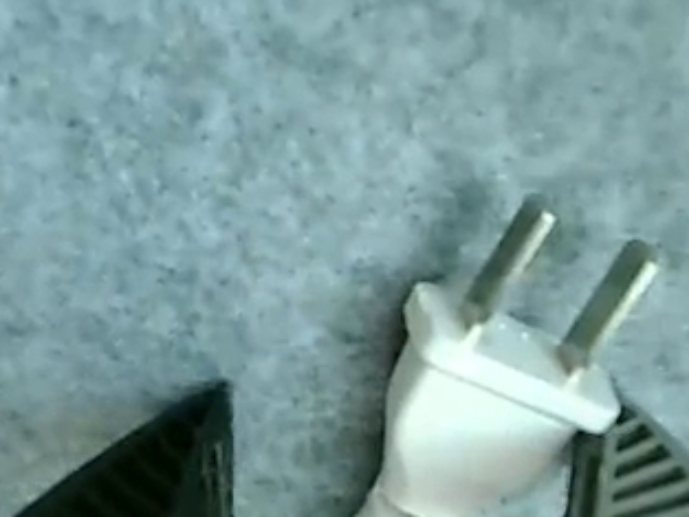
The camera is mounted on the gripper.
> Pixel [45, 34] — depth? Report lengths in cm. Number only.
10.1
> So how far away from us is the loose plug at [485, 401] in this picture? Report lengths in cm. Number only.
10.9
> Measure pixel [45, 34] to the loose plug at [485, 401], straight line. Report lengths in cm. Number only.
6.1
